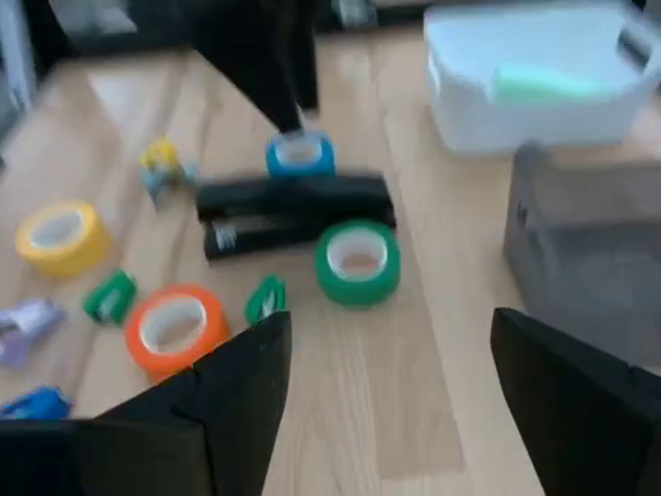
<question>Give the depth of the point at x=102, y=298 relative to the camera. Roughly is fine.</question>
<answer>Approximately 32 cm</answer>
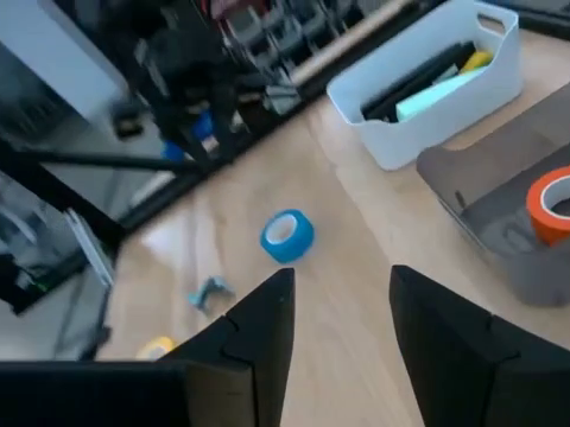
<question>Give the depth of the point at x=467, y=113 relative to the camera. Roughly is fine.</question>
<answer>Approximately 40 cm</answer>
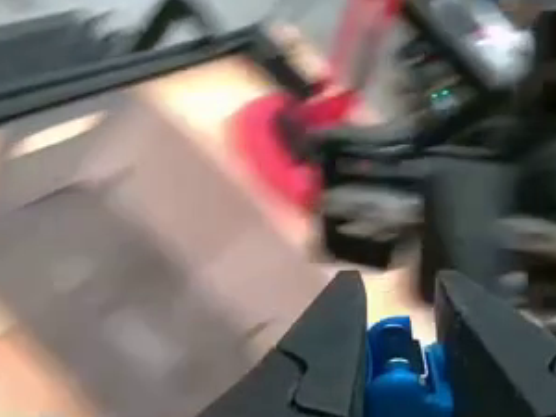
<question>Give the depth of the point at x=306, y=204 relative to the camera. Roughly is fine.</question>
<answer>Approximately 57 cm</answer>
